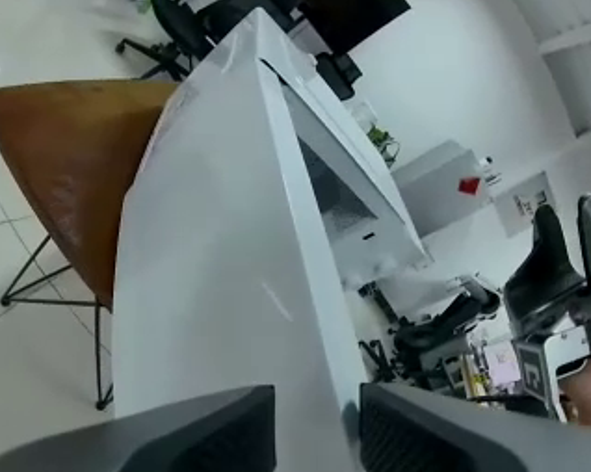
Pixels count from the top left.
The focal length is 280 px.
Q1. Checking: how far is the spot at (207, 417) from my camera right now? I need it in inches. Spell it out.
A1. two inches

Q2. Tell me how far into the scene the spot at (374, 432) sits, measured from the camera. I need it in inches. Spell it out.
A2. three inches

Q3. Estimate the camera's range to the spot at (372, 446). I need it in inches. Spell it out.
A3. three inches

Q4. Compute the depth of the spot at (411, 428) in camera coordinates. I need it in inches. Spell it out.
A4. two inches

Q5. How far back from the lens is the spot at (445, 459)? I need it in inches. Spell it out.
A5. two inches

Q6. What distance is there between the spot at (445, 459) and the spot at (207, 417)? I need it in inches. Spell it out.
A6. two inches

